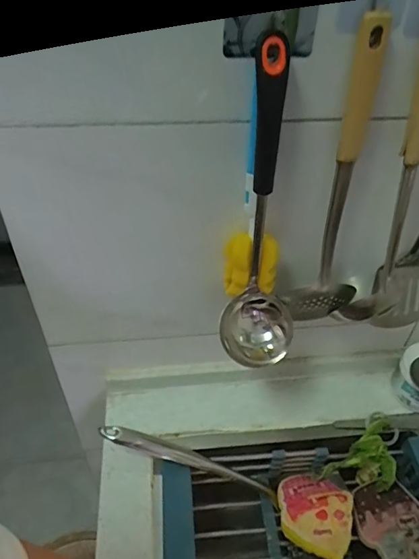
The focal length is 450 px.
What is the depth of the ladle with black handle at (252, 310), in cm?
42.9
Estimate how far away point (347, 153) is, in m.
0.42
